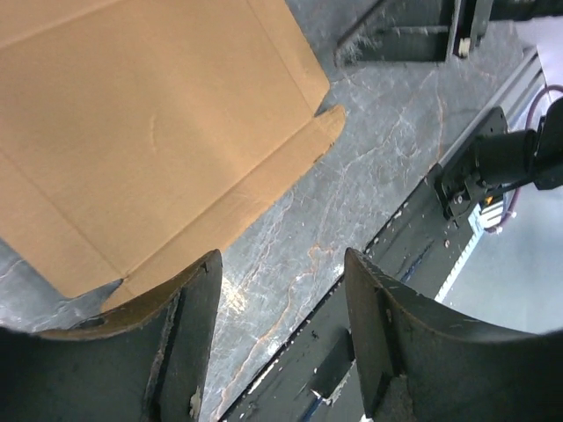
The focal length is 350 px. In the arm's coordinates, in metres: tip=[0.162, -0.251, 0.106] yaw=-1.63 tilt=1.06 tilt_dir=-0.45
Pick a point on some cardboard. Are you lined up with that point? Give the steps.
Cardboard: at (157, 122)
Going straight down, the gripper lands at: (199, 249)
Error right in the image ≈ -0.030 m
Error up in the image ≈ 0.080 m
Image right, in the arm's axes = (cos(yaw), sin(yaw)) = (cos(-1.63), sin(-1.63)) = (-0.059, -0.998)
Image up, in the arm's axes = (-sin(yaw), cos(yaw)) = (0.998, -0.059)
Move = error right * image right + error up * image up = -0.030 * (-0.059, -0.998) + 0.080 * (0.998, -0.059) = (0.082, 0.025) m
New position = tip + move = (0.162, -0.251) + (0.082, 0.025) = (0.244, -0.226) m
Length of the move = sqrt(0.082^2 + 0.025^2) = 0.086 m
Lined up (within 0.02 m)? 0.086 >= 0.02, so no
